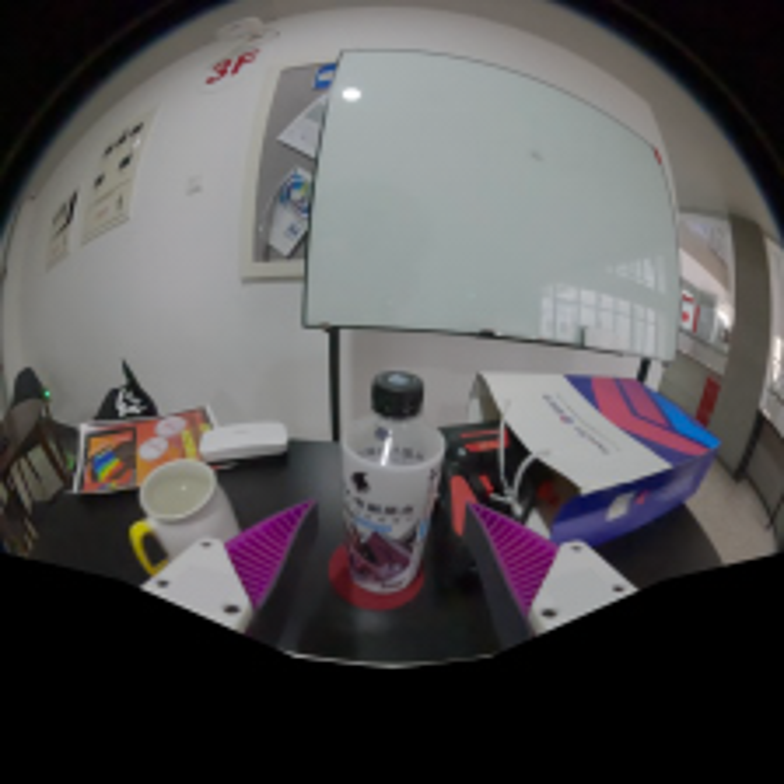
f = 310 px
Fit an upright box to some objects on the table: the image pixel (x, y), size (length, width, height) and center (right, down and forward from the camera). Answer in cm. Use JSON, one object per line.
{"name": "white mug", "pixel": [390, 509], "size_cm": [5.8, 1.9, 15.6], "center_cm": [-0.4, 10.7, 20.2]}

